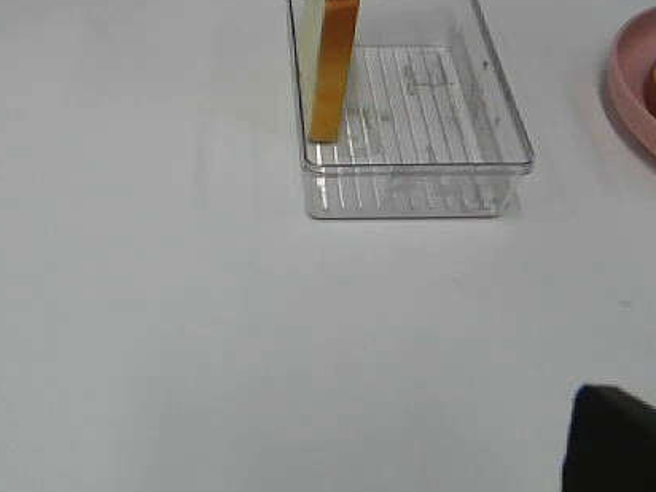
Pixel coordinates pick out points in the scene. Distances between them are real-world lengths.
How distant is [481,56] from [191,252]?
0.770 feet

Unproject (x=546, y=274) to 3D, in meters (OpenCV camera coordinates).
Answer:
(0.125, 0.016, 0.468)

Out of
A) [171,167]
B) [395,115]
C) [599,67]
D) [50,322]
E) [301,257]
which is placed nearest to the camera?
[50,322]

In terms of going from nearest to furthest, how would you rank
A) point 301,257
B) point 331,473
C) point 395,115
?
point 331,473
point 301,257
point 395,115

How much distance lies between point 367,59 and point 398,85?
0.036 metres

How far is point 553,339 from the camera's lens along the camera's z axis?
17.23 inches

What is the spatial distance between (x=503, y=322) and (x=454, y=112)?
0.582 ft

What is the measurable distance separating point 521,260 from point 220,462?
21.4cm

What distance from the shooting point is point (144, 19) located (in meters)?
0.600

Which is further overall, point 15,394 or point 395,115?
point 395,115

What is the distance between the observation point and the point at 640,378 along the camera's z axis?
0.427 meters

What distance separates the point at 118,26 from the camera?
0.593 metres

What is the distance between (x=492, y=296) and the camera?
45.4 centimetres

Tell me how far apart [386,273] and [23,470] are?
0.220 m

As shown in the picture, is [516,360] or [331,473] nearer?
[331,473]

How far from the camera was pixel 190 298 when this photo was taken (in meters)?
0.434

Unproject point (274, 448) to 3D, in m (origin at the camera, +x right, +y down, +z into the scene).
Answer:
(-0.026, 0.098, 0.381)

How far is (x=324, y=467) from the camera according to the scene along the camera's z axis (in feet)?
1.239

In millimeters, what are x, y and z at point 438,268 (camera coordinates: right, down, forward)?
(64, 13, 463)

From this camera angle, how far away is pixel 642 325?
0.449 m

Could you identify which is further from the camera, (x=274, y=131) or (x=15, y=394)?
(x=274, y=131)

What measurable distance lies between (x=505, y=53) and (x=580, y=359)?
0.880 ft

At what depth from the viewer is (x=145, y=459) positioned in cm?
37.1
